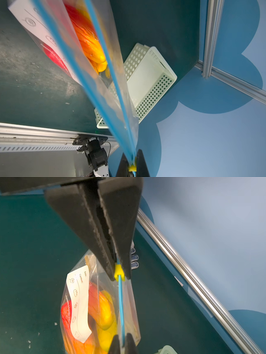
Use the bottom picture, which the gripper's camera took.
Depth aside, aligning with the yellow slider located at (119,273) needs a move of 0.001m to the left and 0.030m up.
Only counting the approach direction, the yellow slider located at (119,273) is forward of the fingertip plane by 0.039m.
